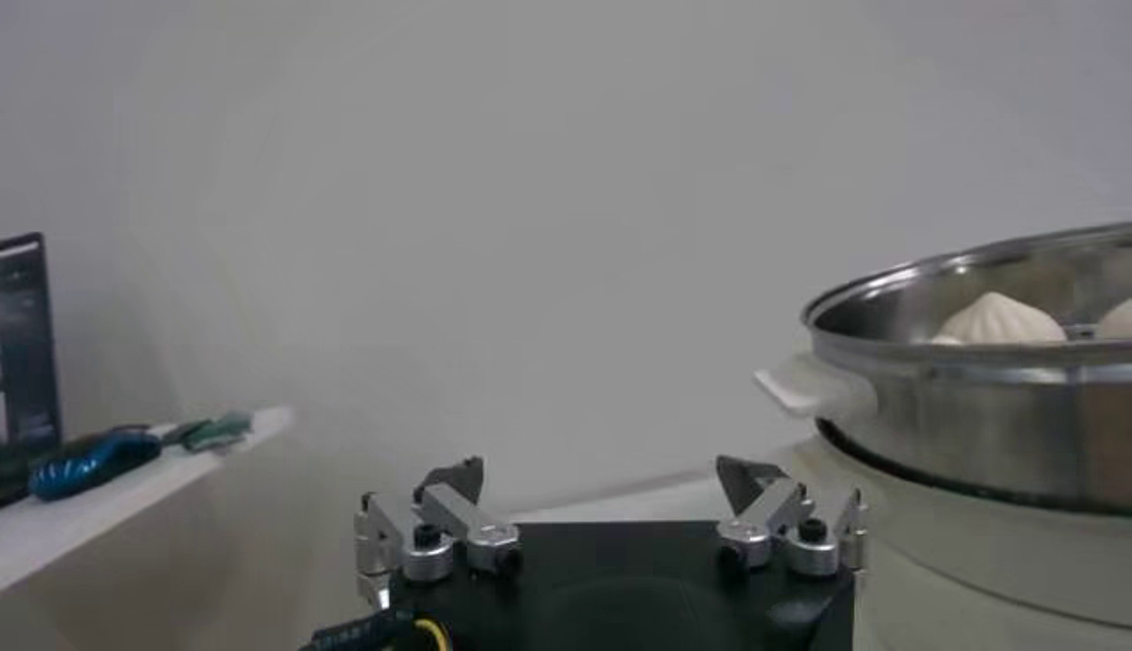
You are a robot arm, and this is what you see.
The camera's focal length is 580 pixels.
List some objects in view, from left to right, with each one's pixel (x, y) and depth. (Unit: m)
1. black monitor: [30, 427], 0.601 m
2. blue plastic object: [85, 464], 0.444 m
3. green object: [230, 428], 0.522 m
4. white steamed bun: [994, 319], 0.373 m
5. metal steamer pot: [1040, 425], 0.233 m

